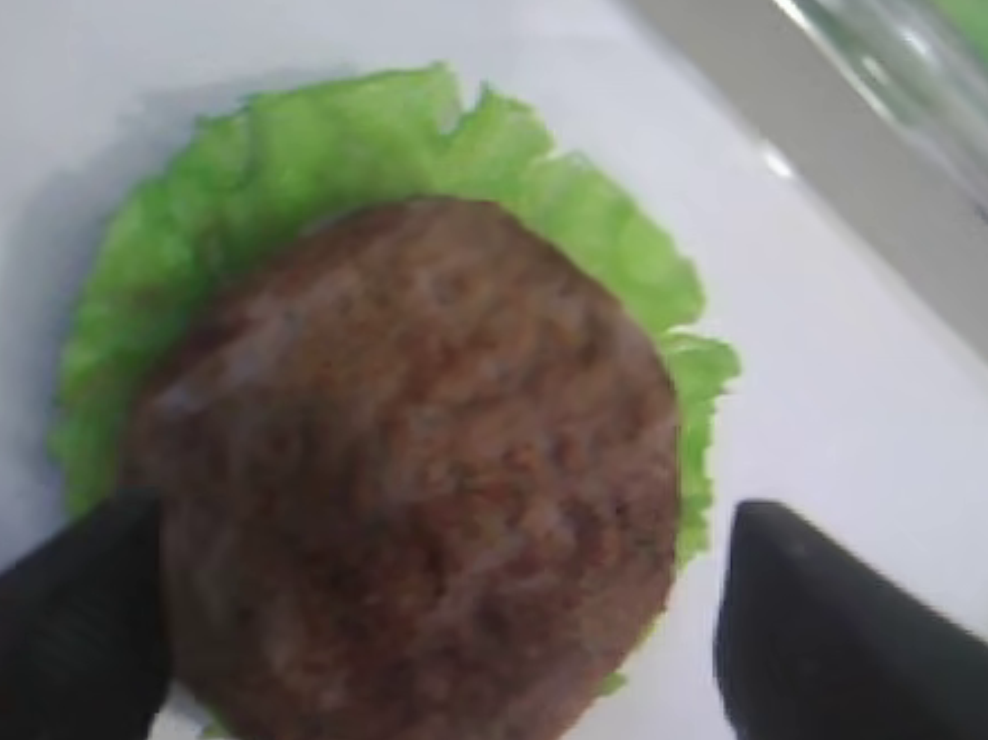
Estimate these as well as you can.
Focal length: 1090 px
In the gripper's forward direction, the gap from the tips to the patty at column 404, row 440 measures 4 cm.
